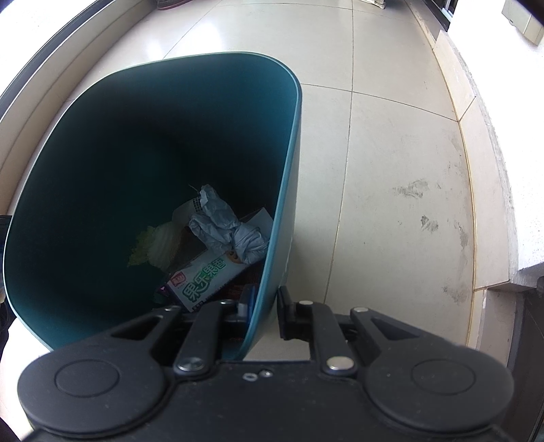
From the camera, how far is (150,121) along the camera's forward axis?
0.21 m

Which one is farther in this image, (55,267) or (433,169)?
(433,169)

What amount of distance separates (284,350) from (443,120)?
57.6cm

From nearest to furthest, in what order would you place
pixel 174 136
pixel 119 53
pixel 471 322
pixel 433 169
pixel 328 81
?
pixel 174 136 → pixel 471 322 → pixel 433 169 → pixel 328 81 → pixel 119 53

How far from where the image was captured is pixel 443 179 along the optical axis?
391 millimetres

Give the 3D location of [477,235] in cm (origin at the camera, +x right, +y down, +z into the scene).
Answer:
(37.4, 0.5, 34.4)

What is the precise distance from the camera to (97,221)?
220mm

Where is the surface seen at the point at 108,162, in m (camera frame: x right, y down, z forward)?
(-0.164, -0.071, 0.213)

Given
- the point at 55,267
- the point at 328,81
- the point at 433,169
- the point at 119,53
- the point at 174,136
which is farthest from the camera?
the point at 119,53

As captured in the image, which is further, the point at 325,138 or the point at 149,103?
the point at 325,138

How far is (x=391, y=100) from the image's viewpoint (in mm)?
464

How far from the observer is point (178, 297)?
30.0 centimetres

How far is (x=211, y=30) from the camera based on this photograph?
2.112ft

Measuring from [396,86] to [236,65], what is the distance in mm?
529

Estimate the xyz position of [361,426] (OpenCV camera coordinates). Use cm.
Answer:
(1.8, 3.8, 3.7)

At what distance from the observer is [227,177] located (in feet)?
0.95

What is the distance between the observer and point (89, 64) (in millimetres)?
692

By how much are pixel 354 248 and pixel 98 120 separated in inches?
14.55

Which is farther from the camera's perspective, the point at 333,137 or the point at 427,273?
the point at 333,137

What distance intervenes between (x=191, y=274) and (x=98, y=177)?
16.5 centimetres

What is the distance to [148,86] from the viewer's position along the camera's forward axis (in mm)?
164

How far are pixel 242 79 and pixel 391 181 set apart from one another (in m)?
0.34

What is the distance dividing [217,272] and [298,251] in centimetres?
13.0
